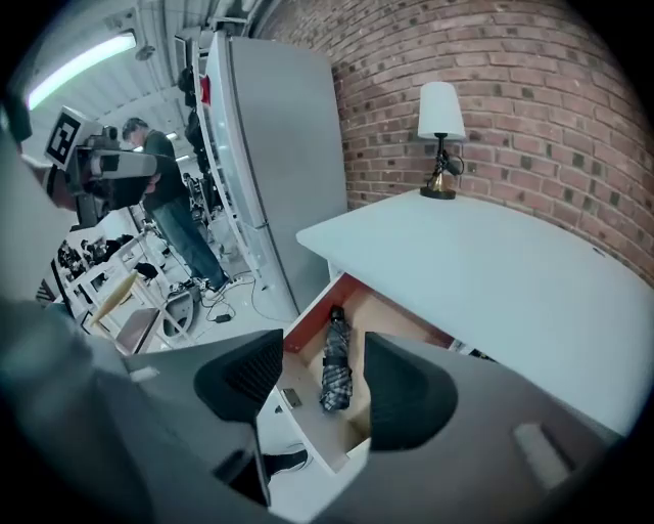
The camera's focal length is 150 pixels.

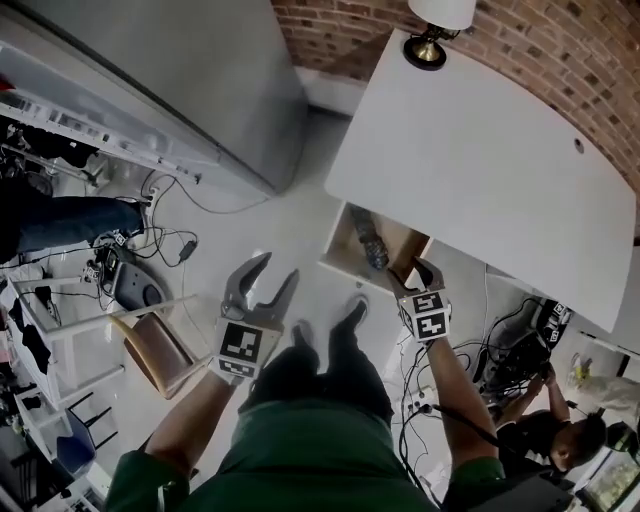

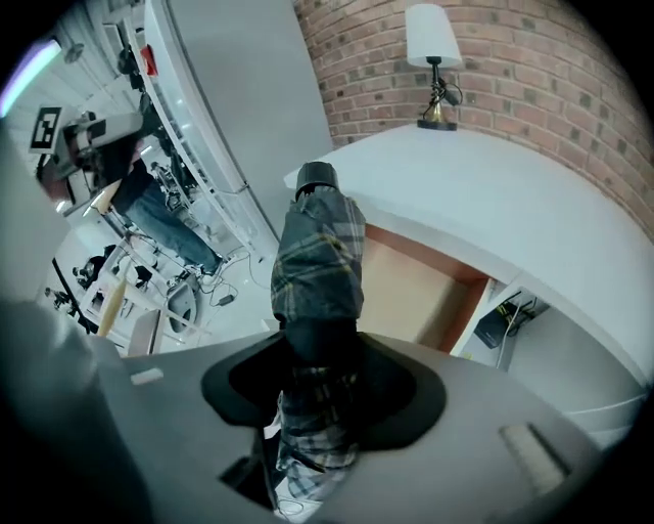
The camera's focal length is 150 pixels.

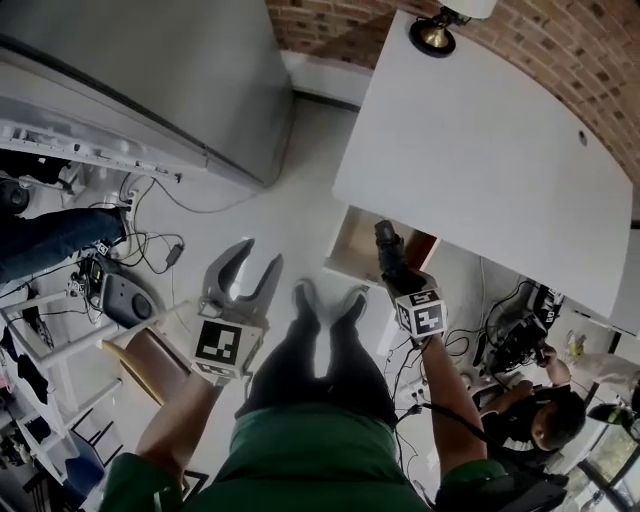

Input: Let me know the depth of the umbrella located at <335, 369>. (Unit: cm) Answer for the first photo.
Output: 30.4 cm
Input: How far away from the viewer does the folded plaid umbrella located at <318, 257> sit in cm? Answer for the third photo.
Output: 9.7 cm
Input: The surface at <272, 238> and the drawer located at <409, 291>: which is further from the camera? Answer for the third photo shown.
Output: the surface at <272, 238>
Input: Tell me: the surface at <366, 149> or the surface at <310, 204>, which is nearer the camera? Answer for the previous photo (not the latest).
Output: the surface at <310, 204>
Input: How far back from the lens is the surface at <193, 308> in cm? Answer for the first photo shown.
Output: 119.9 cm
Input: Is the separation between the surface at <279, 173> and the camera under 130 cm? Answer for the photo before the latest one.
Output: yes
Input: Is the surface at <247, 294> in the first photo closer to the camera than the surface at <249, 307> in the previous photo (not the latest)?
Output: no
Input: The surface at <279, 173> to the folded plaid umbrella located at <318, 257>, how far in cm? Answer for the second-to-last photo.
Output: 60.0 cm
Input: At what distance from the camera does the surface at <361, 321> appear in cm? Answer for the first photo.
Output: 38.7 cm
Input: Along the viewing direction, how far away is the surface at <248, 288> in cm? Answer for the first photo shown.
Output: 133.6 cm
